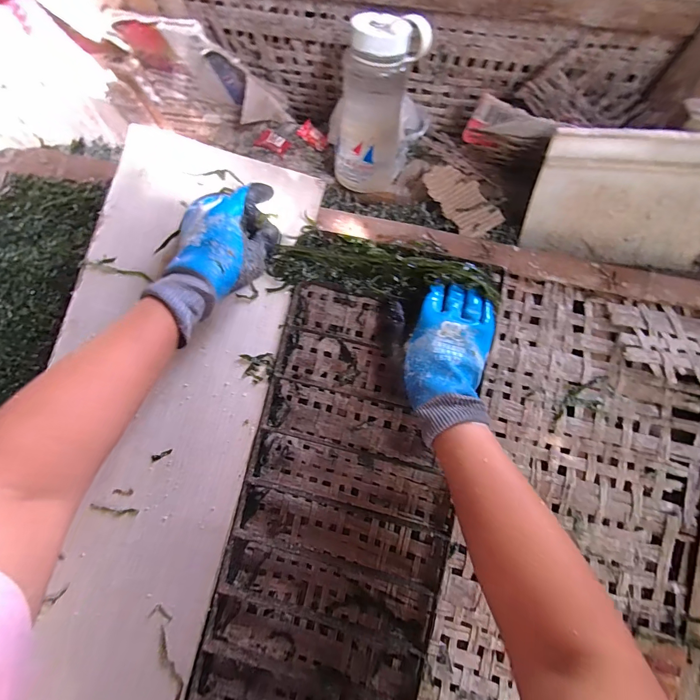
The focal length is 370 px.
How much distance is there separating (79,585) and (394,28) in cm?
69.1

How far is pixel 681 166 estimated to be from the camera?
391 millimetres

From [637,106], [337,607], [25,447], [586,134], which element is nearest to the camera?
[25,447]

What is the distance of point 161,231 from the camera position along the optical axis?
17.29 inches

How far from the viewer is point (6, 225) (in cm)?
47.8

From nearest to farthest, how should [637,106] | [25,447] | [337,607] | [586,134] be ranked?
[25,447], [586,134], [337,607], [637,106]

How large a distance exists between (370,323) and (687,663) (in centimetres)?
47.6

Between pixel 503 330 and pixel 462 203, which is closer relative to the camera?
pixel 503 330

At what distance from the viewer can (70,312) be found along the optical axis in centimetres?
41.7

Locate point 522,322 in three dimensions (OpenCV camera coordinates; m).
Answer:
(0.200, -0.032, 0.437)

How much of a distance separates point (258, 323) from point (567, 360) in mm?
356

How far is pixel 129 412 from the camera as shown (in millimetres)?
305

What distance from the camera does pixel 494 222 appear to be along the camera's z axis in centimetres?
50.1

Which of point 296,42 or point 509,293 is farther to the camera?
point 296,42

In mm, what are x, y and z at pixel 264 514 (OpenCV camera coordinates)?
(-101, 194, 442)

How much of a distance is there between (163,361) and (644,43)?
634mm

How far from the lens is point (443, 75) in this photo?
0.521 m

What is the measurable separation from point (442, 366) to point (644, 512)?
0.278 metres

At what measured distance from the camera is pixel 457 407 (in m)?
0.344

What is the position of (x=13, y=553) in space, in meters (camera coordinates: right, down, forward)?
(-0.198, 0.120, 0.219)

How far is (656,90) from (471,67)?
0.229 meters

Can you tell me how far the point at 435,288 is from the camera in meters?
0.403
